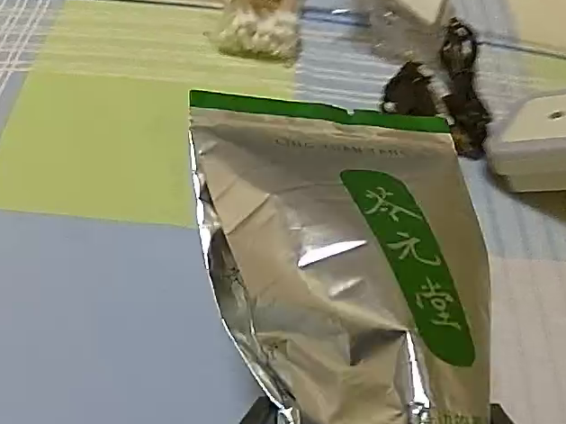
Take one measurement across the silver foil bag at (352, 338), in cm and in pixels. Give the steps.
True span ≈ 5.4 cm
Edges: (241, 353), (489, 321)
Apparent span = sqrt((489 - 241)^2 + (353 - 321)^2) = 250 px
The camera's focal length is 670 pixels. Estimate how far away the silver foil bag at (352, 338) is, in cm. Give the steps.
Depth = focal length * true span / apparent span = 670 * 5.4 / 250 = 14.5 cm
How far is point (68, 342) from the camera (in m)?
0.24
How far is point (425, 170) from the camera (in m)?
0.17
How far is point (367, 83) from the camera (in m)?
0.37
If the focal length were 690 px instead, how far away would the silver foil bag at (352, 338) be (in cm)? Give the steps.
Depth = focal length * true span / apparent span = 690 * 5.4 / 250 = 14.9 cm
